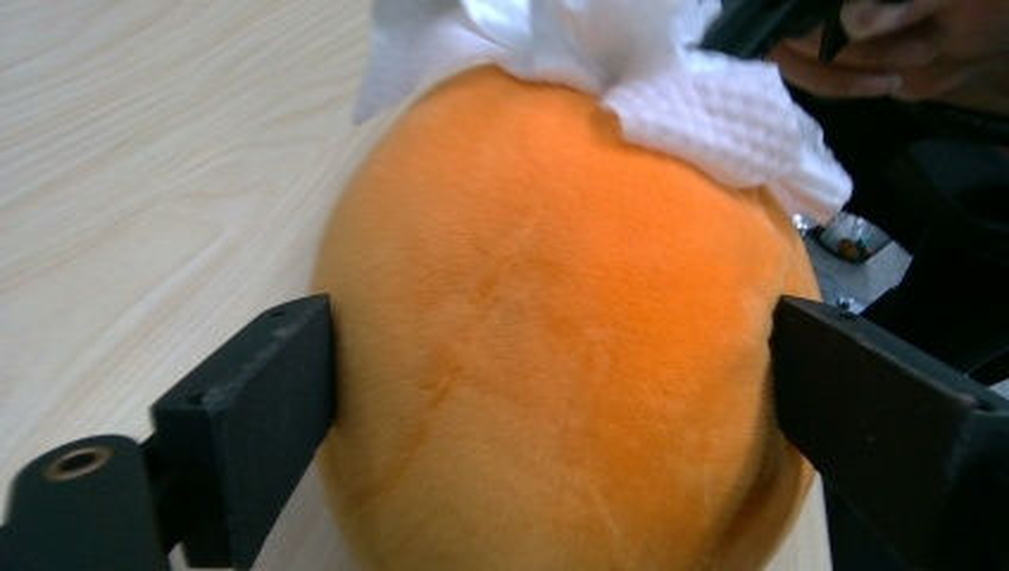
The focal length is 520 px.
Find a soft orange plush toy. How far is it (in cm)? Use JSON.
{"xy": [555, 277], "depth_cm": 8.4}
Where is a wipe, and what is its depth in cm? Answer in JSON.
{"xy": [703, 105], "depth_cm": 9.0}
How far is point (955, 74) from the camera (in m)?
0.193
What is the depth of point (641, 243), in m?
0.086
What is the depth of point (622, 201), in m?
0.087
